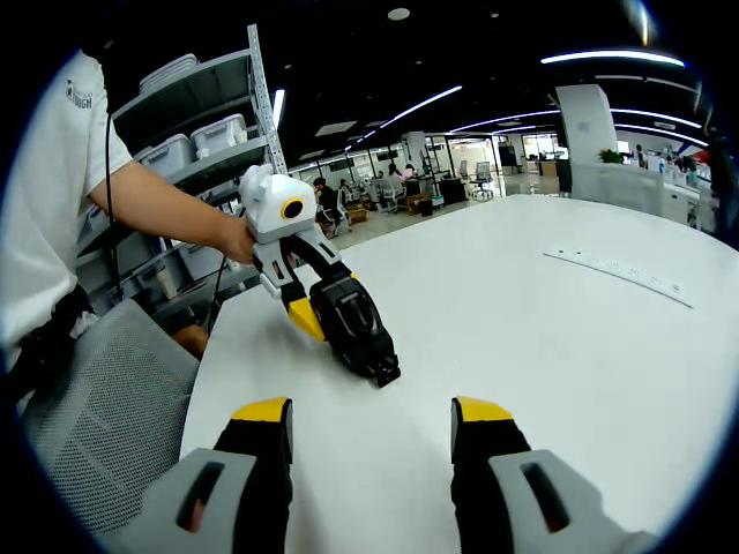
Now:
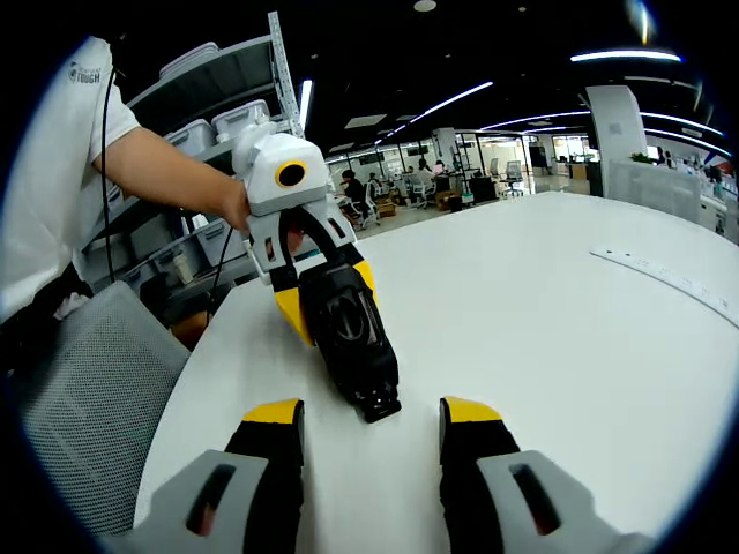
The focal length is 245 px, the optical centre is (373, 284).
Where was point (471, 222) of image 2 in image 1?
[445, 228]
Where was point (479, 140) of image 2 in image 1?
[449, 142]
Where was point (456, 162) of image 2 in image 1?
[426, 165]
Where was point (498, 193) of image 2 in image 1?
[468, 194]
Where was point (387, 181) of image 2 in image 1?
[357, 187]
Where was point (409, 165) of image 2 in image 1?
[379, 170]
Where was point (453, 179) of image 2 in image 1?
[423, 182]
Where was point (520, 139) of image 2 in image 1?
[489, 139]
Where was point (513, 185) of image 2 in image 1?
[483, 185]
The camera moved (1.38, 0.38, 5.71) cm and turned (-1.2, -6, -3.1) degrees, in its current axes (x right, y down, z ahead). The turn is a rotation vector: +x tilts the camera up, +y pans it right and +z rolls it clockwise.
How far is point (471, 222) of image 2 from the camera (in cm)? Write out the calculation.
Match in image 1: (445, 228)
Lens distortion: too large to triangulate
Depth by eye ≈ 51.3 cm
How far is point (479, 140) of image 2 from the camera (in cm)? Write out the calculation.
Match in image 1: (449, 142)
Lens distortion: too large to triangulate
Depth by eye ≈ 479.1 cm
